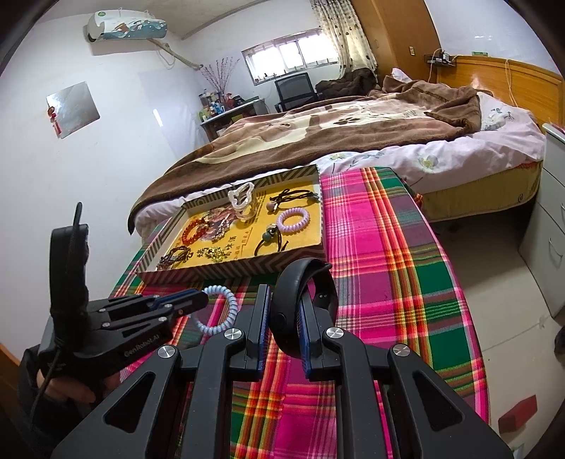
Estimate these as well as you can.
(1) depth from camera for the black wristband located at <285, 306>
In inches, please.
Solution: 3.8
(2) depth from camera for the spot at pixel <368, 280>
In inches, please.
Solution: 8.3
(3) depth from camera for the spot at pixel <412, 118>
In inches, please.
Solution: 29.7
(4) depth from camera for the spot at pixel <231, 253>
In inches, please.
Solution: 12.7
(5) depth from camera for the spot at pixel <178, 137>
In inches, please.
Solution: 75.6
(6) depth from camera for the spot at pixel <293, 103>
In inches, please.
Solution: 90.0
